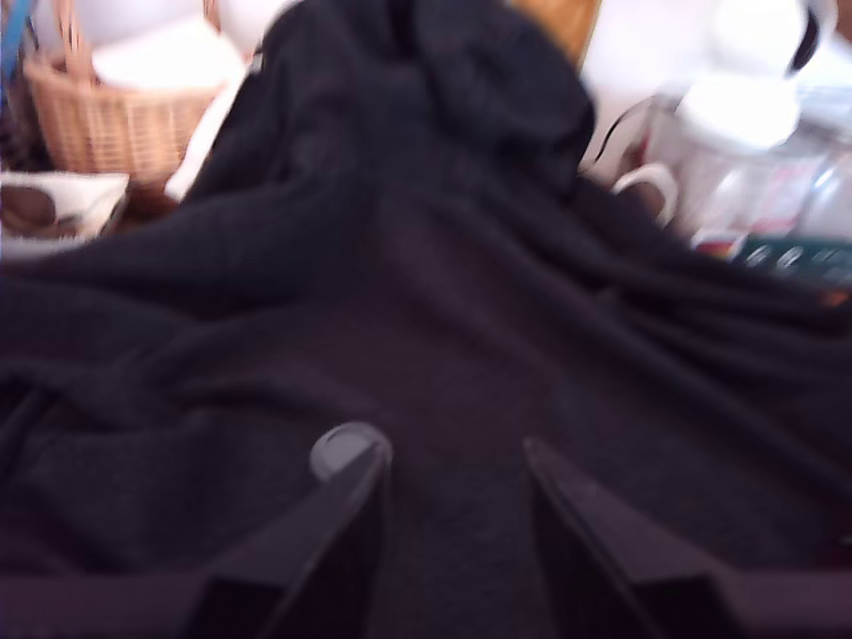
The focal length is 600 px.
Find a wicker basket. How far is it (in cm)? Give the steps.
Location: (99, 129)
Edges: (26, 63), (186, 148)
Span in pixels = √((186 − 26)² + (148 − 63)²) = 181 px
Physical span ≈ 14.3 cm
Depth = focal length × physical span / span in pixels = 600 × 14.3 / 181 = 47.4 cm
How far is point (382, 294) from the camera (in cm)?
42.7
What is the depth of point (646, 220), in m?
0.50
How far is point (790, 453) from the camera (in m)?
0.34
